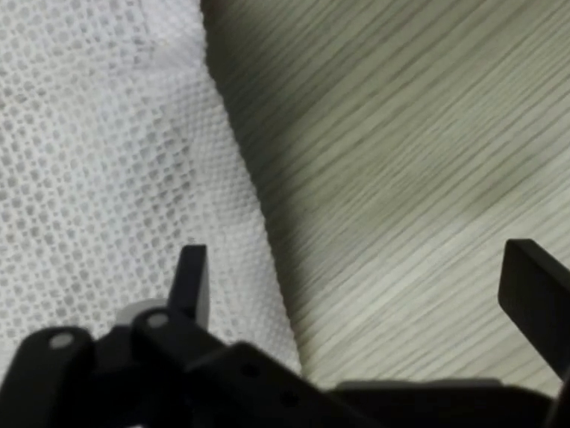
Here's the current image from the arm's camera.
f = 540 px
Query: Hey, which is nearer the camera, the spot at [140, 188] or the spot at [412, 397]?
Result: The spot at [412, 397].
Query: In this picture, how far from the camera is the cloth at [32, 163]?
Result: 198 mm.
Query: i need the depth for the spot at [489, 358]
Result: 223 mm.
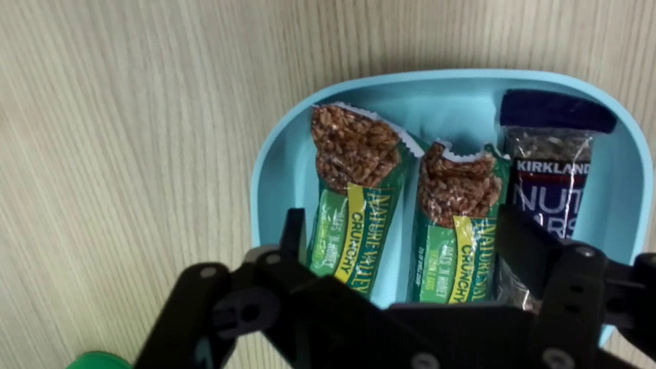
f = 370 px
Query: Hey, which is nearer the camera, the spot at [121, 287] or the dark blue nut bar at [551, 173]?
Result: The dark blue nut bar at [551, 173].
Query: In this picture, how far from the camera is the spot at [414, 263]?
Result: 200 mm.
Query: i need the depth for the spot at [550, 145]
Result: 170 mm.
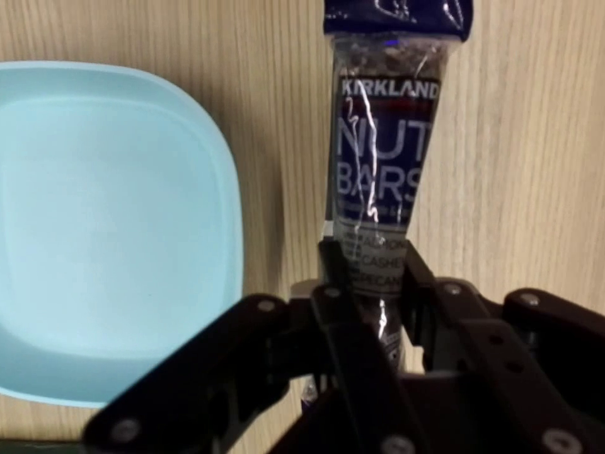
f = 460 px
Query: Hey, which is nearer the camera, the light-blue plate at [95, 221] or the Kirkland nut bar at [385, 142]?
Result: The Kirkland nut bar.
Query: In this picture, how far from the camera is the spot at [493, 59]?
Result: 236 mm.
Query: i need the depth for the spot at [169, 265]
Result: 270 mm.
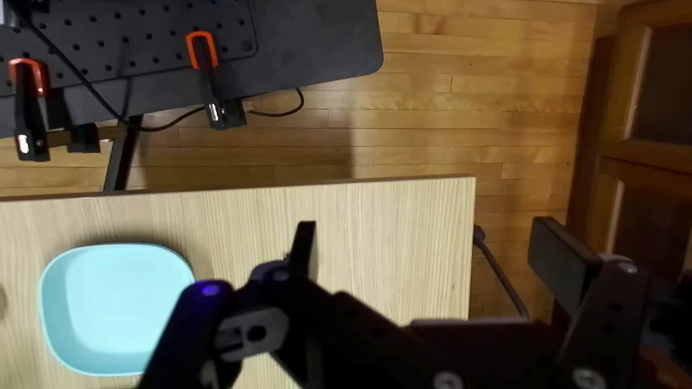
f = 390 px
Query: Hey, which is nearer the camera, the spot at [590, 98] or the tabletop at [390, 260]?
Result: The tabletop at [390, 260].
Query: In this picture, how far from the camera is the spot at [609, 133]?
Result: 1235 mm.
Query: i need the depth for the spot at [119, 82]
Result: 460 mm.
